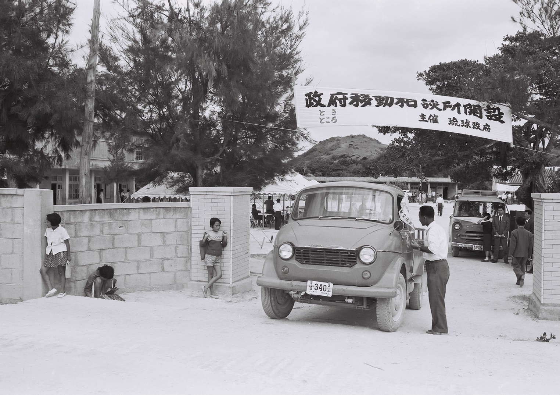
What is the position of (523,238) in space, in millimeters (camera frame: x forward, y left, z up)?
(11398, -5402, -900)

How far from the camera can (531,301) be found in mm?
8961

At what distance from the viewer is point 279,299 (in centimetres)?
765

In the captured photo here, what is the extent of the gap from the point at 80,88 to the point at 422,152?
12.0m

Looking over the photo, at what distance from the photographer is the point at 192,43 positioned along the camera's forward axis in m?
13.7

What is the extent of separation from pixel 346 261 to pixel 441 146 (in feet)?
42.8

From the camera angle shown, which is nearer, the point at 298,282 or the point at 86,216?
the point at 298,282

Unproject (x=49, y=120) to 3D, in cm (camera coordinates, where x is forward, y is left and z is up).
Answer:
(1345, 602, 202)

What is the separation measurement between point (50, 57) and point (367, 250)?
10.4 m

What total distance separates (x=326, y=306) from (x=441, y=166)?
37.9 ft

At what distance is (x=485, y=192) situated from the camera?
754 inches

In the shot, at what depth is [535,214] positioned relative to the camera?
29.1 feet

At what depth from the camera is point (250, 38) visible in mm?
14250

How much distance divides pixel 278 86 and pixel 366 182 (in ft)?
27.6

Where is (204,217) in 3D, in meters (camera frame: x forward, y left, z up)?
(9.92, 1.46, -0.39)

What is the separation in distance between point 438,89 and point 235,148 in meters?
8.72

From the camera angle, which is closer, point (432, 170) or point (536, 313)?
point (536, 313)

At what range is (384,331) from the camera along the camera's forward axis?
697 centimetres

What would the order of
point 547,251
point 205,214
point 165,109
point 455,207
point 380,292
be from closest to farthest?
1. point 380,292
2. point 547,251
3. point 205,214
4. point 165,109
5. point 455,207

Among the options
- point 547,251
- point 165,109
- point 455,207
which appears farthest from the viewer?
point 455,207

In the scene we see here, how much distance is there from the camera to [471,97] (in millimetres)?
14930

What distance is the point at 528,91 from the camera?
46.1ft

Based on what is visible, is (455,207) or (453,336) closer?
(453,336)
